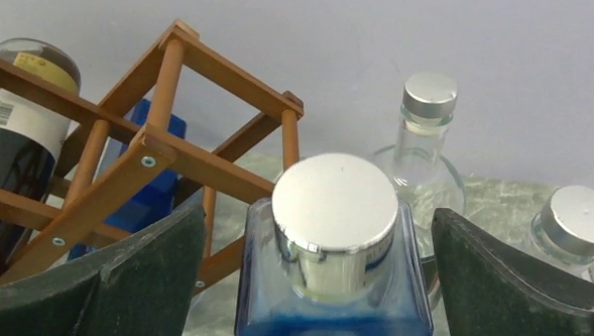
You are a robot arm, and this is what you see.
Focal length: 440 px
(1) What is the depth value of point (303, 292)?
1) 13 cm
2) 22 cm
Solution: 1) 13 cm
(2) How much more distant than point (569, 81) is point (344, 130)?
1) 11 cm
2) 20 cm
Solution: 1) 11 cm
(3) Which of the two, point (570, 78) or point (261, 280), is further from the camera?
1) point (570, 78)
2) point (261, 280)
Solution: 1) point (570, 78)
